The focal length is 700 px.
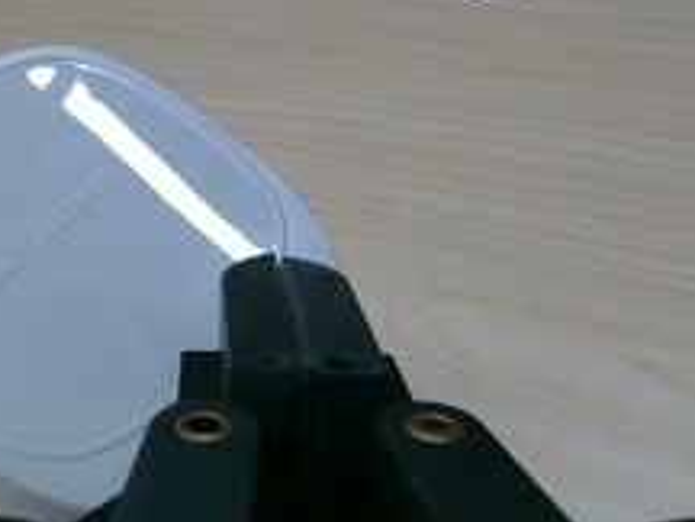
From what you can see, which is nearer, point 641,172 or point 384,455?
point 384,455

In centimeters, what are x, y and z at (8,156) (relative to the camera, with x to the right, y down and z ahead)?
(-7.2, -2.3, 14.0)

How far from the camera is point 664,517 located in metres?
0.21

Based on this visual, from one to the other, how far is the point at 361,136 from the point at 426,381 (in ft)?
0.46

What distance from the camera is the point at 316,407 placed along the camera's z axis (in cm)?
7.8

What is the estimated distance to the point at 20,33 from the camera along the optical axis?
453mm

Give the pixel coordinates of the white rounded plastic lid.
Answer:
[33,272]

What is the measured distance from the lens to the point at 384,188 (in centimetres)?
31.5

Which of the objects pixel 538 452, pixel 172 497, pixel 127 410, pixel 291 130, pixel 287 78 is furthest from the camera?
pixel 287 78

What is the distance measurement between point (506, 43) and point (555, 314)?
182 mm

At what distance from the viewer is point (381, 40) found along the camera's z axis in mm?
400

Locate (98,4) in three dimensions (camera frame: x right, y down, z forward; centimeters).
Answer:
(-17.5, -18.1, 47.2)

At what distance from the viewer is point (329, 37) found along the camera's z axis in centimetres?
41.0

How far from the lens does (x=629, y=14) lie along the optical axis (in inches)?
15.60

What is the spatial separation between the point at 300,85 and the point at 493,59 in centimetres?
9.9

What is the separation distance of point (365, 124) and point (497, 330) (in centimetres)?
13.5

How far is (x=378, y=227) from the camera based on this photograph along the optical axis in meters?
0.30

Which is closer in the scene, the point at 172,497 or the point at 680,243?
the point at 172,497
